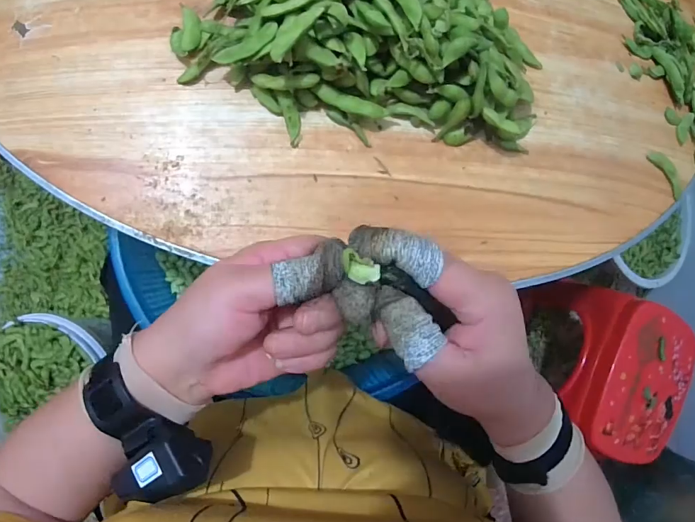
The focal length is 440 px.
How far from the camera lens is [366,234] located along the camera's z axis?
212 mm

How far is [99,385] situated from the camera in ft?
0.725

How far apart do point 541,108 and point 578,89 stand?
0.054 m

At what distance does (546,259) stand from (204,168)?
0.264m

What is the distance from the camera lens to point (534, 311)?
137.6cm

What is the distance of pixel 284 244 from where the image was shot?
0.776 feet

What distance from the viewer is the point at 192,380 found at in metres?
0.226

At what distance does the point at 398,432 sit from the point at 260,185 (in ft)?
0.786

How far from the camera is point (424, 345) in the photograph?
0.690ft

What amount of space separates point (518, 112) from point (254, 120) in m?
0.208

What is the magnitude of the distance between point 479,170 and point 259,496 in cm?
27.5

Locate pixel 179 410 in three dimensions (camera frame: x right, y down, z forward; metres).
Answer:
(-0.096, 0.092, 0.237)

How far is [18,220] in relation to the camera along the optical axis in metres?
0.934

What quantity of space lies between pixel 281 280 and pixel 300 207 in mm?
89

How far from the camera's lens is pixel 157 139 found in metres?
0.279

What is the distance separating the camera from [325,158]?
0.296 metres

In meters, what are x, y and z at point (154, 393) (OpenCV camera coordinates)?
(-0.107, 0.078, 0.224)

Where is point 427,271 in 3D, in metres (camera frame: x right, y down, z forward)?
(0.039, 0.005, 0.207)
